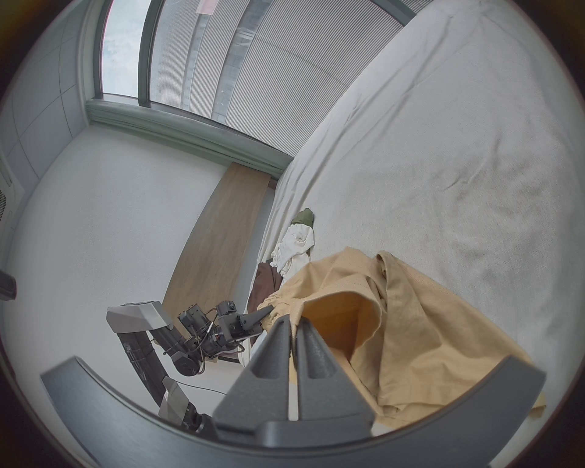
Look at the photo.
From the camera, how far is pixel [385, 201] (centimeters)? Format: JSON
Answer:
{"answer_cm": 26.7}
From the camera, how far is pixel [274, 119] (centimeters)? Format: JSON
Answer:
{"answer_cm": 108.2}
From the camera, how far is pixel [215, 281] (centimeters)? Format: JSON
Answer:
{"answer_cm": 89.2}
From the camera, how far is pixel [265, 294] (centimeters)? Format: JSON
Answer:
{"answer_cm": 54.4}
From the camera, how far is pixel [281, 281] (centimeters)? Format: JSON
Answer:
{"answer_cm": 50.4}
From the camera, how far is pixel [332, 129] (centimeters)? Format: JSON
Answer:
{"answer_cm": 65.7}
